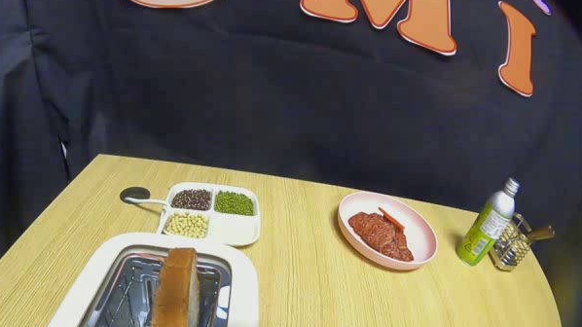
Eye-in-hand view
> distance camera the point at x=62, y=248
14.2 inches
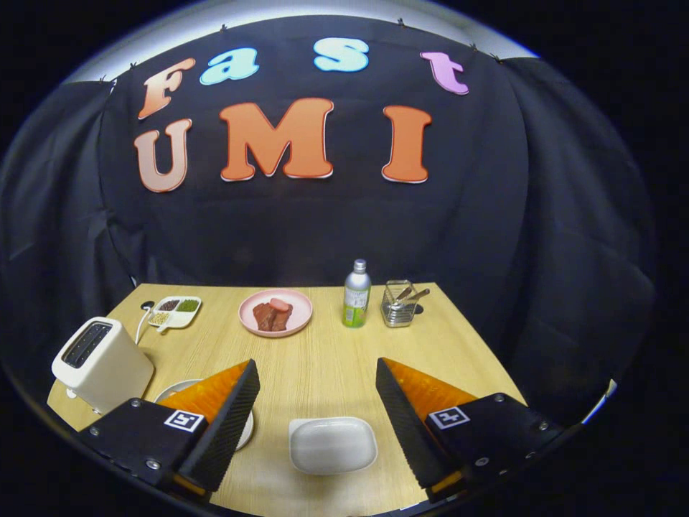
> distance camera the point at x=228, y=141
24.6 inches
